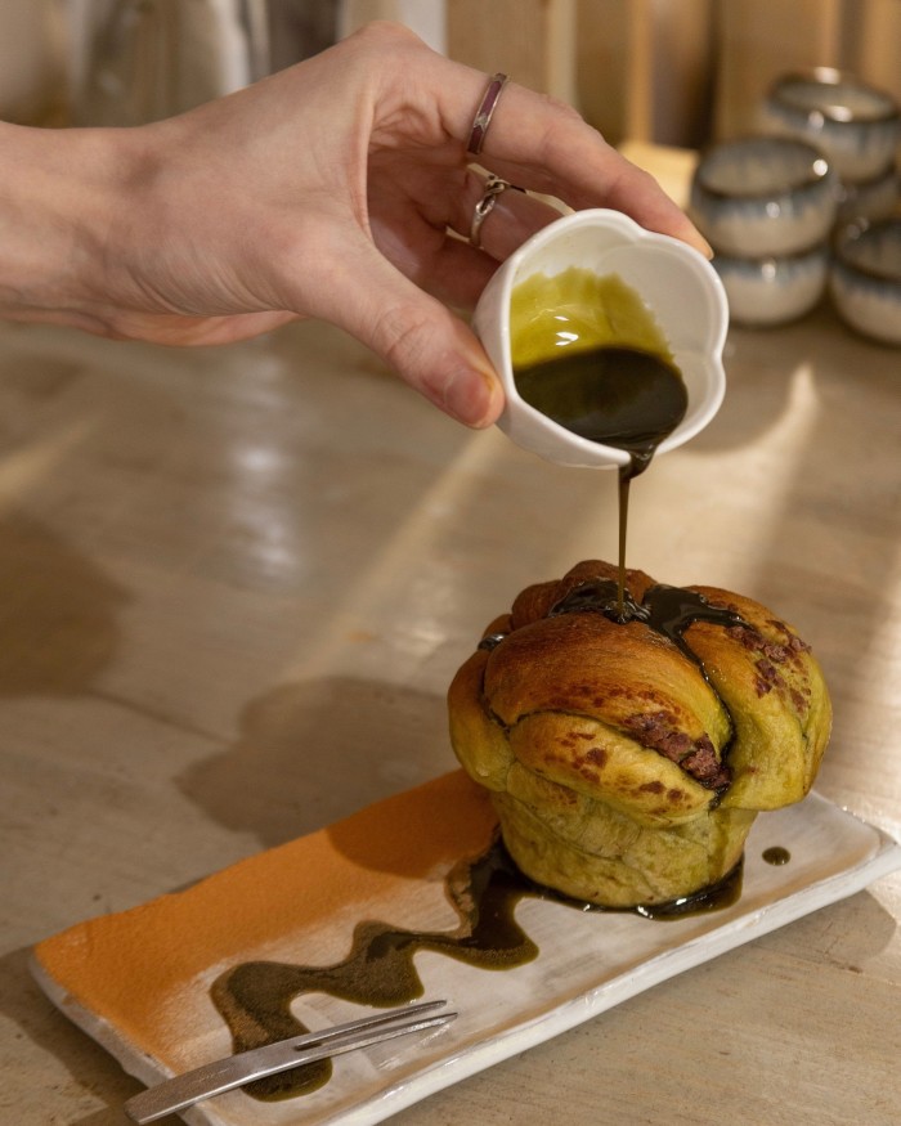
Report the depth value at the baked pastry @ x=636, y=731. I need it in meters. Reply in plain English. Roughly 0.499 m from the viewpoint.
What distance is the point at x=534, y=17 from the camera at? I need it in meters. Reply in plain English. Around 0.780 m.
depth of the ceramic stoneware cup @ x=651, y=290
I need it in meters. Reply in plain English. Depth: 0.525 m.
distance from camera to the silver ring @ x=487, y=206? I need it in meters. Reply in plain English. About 0.603 m from the camera.
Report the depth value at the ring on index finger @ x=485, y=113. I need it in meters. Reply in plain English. About 0.562 m from the camera.
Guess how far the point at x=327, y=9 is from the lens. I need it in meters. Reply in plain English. The point at x=327, y=9 sits about 0.883 m away.
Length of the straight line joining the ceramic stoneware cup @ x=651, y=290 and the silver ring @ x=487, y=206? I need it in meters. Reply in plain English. ~0.092 m
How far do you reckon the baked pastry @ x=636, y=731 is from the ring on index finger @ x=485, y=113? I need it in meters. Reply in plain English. 0.165 m
